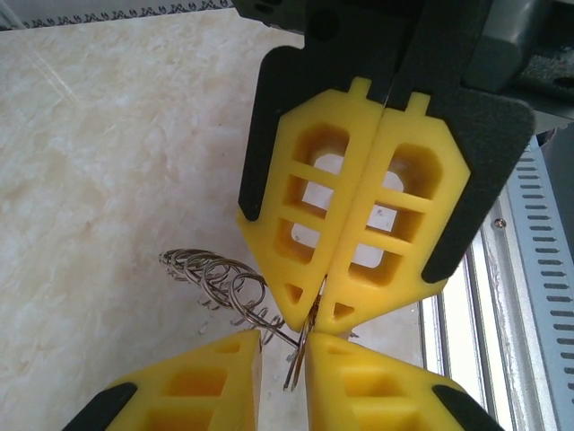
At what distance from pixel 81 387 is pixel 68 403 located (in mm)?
16

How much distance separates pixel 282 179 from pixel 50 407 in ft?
1.21

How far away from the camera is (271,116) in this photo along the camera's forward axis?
0.07 metres

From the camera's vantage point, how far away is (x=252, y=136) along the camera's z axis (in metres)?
0.08

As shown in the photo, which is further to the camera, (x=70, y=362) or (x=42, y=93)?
(x=42, y=93)

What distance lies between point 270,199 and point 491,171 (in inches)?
1.77

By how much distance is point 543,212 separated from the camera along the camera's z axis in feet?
1.07

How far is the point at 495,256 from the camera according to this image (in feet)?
1.03

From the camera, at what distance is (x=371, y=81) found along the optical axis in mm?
66

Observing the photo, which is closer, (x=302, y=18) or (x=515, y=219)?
(x=302, y=18)

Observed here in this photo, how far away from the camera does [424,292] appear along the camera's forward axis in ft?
0.26

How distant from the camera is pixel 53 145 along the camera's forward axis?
0.48 meters

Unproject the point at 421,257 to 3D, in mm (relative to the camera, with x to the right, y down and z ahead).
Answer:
(31, 8, 76)

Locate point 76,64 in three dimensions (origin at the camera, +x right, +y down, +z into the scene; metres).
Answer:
(-0.323, -0.244, 0.552)

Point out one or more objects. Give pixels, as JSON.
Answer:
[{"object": "keyring", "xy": [220, 278]}]

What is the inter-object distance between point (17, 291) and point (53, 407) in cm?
13.7

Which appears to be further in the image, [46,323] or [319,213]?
[46,323]

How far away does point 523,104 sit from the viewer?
0.199 ft
